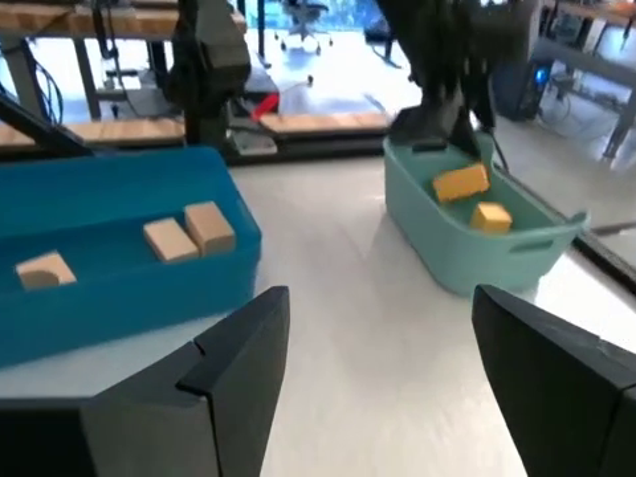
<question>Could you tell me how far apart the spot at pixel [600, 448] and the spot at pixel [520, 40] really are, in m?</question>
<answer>0.341 metres</answer>
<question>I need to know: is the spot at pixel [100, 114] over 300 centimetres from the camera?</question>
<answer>no</answer>
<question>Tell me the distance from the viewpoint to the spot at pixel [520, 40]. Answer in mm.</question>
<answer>322 millimetres</answer>
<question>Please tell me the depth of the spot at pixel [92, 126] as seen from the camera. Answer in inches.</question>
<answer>24.4 inches</answer>
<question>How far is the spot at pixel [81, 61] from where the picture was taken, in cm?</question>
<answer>235.0 centimetres</answer>
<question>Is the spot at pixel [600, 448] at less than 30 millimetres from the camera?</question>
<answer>no</answer>
